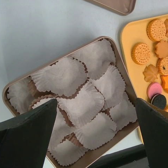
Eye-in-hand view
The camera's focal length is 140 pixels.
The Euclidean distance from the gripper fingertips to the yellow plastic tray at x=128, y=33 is 20.1 centimeters.
